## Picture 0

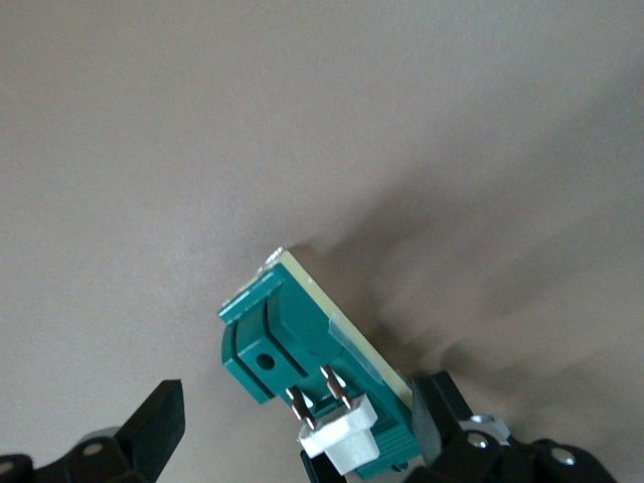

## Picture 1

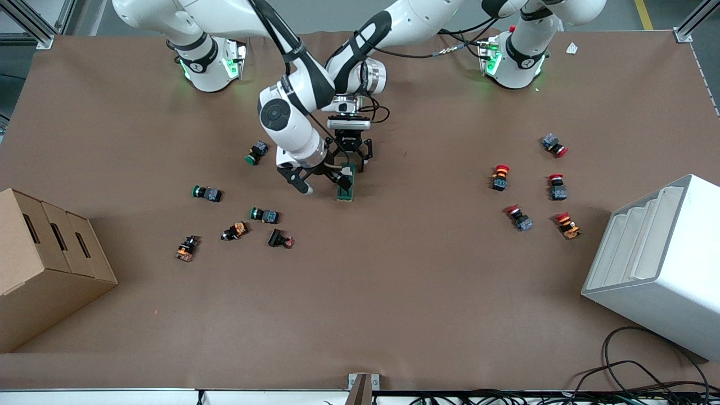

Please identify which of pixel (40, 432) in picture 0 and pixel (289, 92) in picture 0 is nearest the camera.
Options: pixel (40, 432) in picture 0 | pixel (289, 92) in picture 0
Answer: pixel (289, 92) in picture 0
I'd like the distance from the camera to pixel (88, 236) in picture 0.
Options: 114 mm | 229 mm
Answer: 229 mm
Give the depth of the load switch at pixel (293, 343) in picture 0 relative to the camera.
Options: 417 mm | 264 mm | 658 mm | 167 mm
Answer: 167 mm
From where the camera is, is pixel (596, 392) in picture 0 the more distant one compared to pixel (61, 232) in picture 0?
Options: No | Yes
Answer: No
